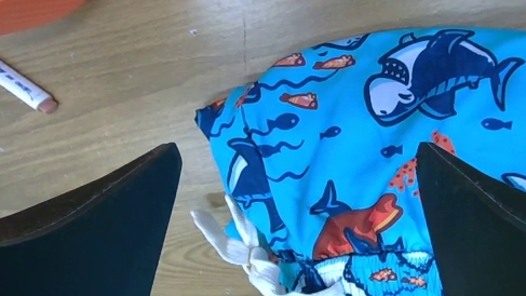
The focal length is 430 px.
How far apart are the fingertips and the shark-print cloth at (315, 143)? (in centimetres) ~8.2 centimetres
